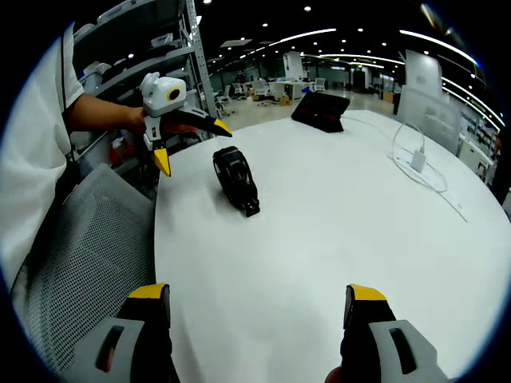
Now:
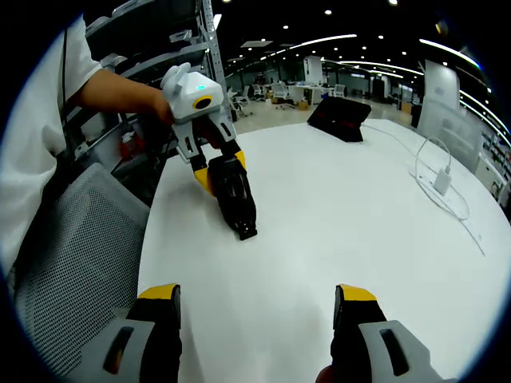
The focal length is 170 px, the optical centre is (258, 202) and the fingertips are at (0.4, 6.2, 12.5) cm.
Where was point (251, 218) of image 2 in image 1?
[254, 198]
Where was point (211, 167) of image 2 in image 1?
[216, 158]
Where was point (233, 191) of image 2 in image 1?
[239, 175]
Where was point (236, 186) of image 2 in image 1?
[240, 172]
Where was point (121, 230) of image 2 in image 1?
[130, 225]
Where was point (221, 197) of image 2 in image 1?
[227, 183]
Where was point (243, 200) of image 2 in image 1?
[247, 183]
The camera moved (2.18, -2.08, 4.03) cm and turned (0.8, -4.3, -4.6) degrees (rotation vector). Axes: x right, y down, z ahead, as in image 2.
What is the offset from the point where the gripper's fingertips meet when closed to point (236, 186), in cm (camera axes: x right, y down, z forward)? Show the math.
In image 1: (240, 172)
Lens distortion: small
Without the rotation = (240, 172) rotated by (-0.8, 4.3, 4.6) degrees = (255, 174)
Disparity in x = 255 - 236 = 19 px
Pixels from centre = 255 - 258 = -3 px
Depth = (focal length * move right - pixels from centre * move ahead) / disparity = (170 * 2.18 - (-3) * 4.03) / 19 = (370.6 - (-12.09)) / 19 = 382.69 / 19 = 20.1 cm
Right of the camera = (x - centre x) * depth / focal length = (236 - 258) * 20.1 / 170 = -2.6 cm
Down from the camera = (y - centre y) * depth / focal length = (186 - 202) * 20.1 / 170 = -1.9 cm
From the fingertips = (right, down, depth) - fingertips = (-2.6, -1.9, 20.1) - (0.4, 6.2, 12.5) = (-3.0, -8.1, 7.6) cm
Would the fingertips close on that exact spot? no
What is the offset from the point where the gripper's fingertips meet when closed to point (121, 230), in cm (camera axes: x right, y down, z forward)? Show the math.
In image 1: (130, 225)
Lens distortion: too large to triangulate
Depth by eye ≈ 22.4 cm
Right of the camera ≈ -24.0 cm
Down from the camera ≈ 4.9 cm
From the fingertips = (right, down, depth) - fingertips = (-24.0, 4.9, 22.4) - (0.4, 6.2, 12.5) = (-24.4, -1.3, 9.9) cm
Would the fingertips close on that exact spot? no
